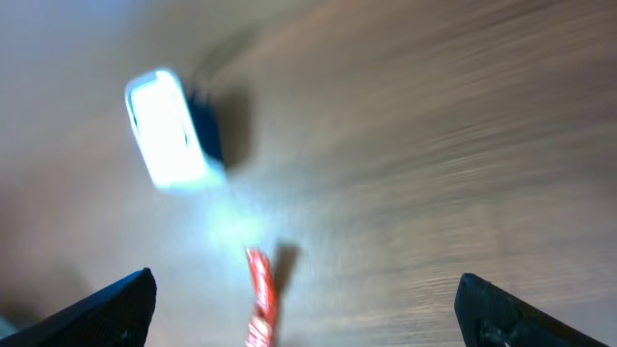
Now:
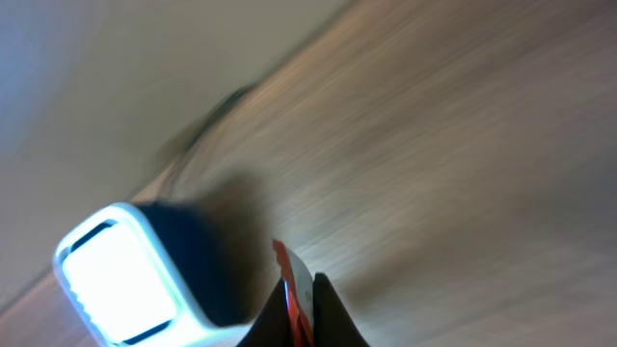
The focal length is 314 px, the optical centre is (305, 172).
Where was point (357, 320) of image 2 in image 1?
[281, 171]
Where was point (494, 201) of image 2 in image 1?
[363, 120]
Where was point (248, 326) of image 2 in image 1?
[220, 165]
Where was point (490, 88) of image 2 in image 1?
[380, 60]
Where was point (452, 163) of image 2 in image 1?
[351, 96]
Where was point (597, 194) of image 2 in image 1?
[407, 123]
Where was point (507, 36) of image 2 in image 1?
[397, 34]
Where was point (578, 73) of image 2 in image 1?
[420, 63]
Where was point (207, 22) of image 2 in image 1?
out of view
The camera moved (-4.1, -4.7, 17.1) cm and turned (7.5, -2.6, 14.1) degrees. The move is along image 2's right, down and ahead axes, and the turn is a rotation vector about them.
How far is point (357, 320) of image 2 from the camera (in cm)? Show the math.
Same point in image 1: (281, 171)
Lens distortion: small
With the camera's turn undone = (281, 171) rotated by (-7.5, 2.6, -14.1) degrees = (301, 216)
Disparity in y = 216 - 320 = -104 px
Pixels from centre = 216 - 172 = 44 px
Depth = (focal length · move down - pixels from centre · move ahead) / disparity = (314 · (-4.7) - 44 · 17.1) / (-104) = (-1475.8 - 752.4) / (-104) = -2228.2 / (-104) = 21.4 cm
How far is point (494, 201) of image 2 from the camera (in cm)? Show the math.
Same point in image 1: (363, 120)
Lens distortion: small
With the camera's turn undone = (363, 120) rotated by (-7.5, 2.6, -14.1) degrees = (367, 147)
Disparity in x = 367 - 494 = -127 px
Pixels from centre = 367 - 305 = 62 px
Depth = (focal length · move right - pixels from centre · move ahead) / disparity = (314 · (-4.1) - 62 · 17.1) / (-127) = (-1287.4 - 1060.2) / (-127) = -2347.6 / (-127) = 18.5 cm
